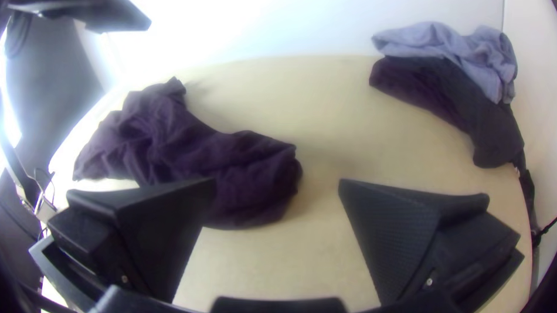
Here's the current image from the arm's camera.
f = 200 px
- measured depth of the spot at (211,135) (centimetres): 27
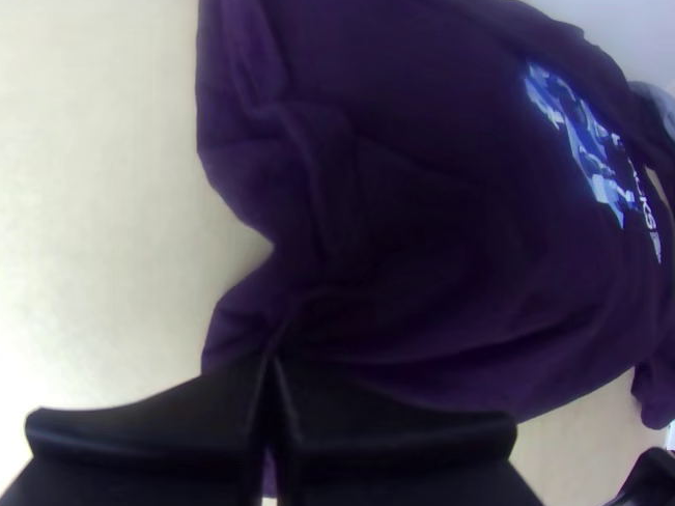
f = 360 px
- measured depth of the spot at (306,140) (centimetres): 14
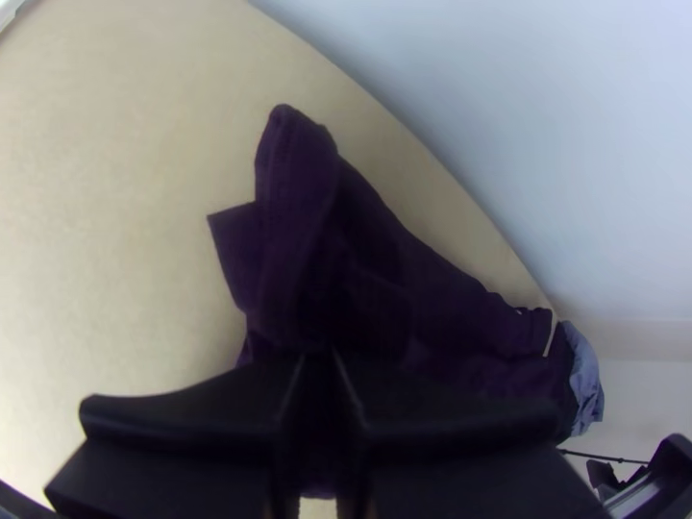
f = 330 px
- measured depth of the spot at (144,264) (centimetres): 16
